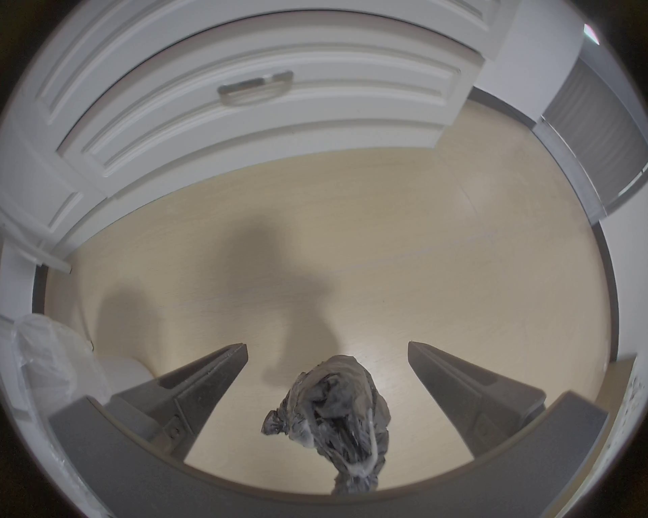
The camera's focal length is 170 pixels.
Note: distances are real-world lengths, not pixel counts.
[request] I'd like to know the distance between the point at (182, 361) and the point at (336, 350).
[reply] Around 9.7 inches.
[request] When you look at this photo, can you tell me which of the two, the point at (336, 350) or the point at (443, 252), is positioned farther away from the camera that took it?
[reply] The point at (443, 252) is the more distant one.
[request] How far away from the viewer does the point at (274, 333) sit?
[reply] 8.9 inches from the camera.
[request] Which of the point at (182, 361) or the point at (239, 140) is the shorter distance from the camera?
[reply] the point at (182, 361)
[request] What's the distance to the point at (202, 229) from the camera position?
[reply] About 11.0 inches from the camera.
